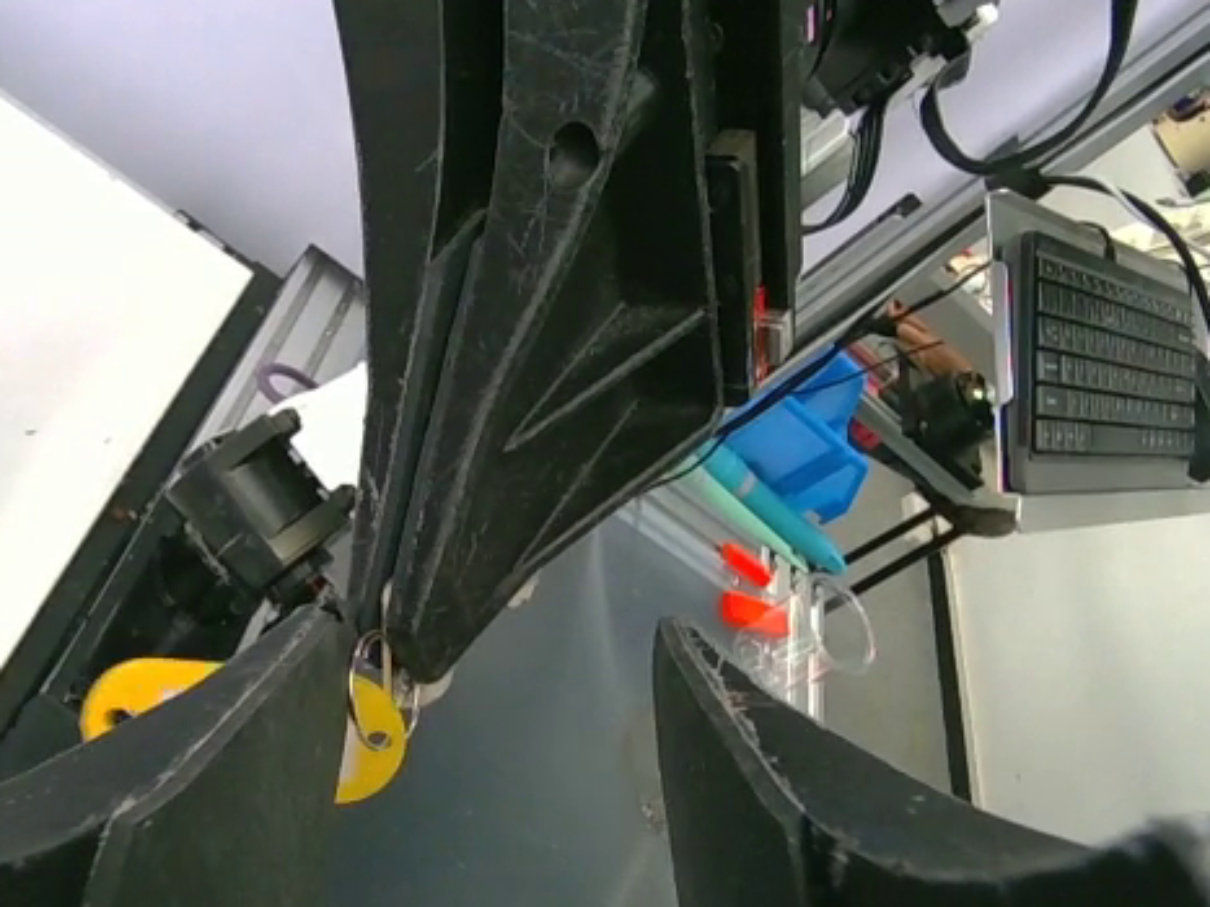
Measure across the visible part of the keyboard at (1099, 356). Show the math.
Real size: about 14.5 cm
Edge pixels: (1099, 257), (1099, 491)
Apparent size = 491 - 257 = 234 px
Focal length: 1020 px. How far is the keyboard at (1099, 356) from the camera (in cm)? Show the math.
Depth = focal length * real size / apparent size = 1020 * 14.5 / 234 = 63.2 cm
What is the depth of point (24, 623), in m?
0.527
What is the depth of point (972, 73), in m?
0.578
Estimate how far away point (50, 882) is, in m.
0.062
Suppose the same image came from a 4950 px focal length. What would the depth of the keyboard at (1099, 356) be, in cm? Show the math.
Depth = focal length * real size / apparent size = 4950 * 14.5 / 234 = 306.7 cm
